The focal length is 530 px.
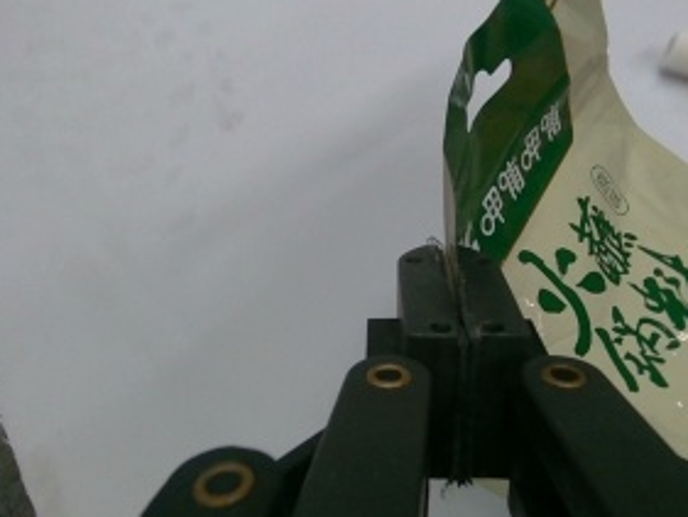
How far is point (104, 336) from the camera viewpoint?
0.635ft

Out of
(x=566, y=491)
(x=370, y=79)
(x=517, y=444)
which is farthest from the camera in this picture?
(x=370, y=79)

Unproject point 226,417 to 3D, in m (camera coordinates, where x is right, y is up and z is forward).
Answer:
(-0.038, -0.051, 0.175)

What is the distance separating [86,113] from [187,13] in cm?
8.0

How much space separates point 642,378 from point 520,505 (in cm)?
11.9

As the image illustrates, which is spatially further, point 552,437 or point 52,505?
point 52,505

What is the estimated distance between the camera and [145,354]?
7.44 inches

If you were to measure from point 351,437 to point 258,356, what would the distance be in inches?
5.02

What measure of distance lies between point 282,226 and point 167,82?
0.10m

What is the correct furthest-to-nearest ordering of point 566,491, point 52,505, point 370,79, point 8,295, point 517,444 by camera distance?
1. point 370,79
2. point 8,295
3. point 52,505
4. point 517,444
5. point 566,491

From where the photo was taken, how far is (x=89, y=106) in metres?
0.26

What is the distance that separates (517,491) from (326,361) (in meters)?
0.11

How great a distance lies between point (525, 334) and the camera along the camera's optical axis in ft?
0.26

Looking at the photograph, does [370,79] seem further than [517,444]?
Yes

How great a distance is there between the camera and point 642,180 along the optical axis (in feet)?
0.68

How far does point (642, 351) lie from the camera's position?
17.1 cm

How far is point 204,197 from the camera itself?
222 mm

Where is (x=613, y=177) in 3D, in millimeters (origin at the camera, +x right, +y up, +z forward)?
(109, 33, 206)

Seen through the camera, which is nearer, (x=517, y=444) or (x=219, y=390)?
(x=517, y=444)

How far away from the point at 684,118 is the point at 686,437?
14.2cm

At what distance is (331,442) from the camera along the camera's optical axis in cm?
6.1

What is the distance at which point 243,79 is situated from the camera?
0.841 feet

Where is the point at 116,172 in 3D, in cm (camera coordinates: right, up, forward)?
(-9.5, 3.6, 23.2)
